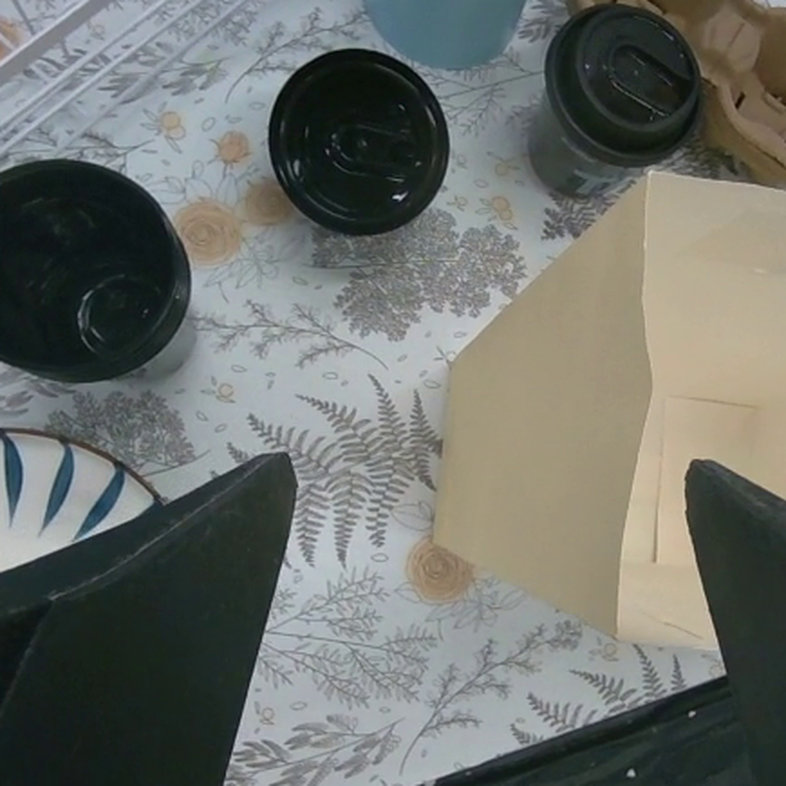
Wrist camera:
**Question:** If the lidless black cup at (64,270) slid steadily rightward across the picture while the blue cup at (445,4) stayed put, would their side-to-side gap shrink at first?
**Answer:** yes

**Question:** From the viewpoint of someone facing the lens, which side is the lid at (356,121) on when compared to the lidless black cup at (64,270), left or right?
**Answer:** left

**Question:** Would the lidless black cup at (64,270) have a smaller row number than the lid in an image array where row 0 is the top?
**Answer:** no

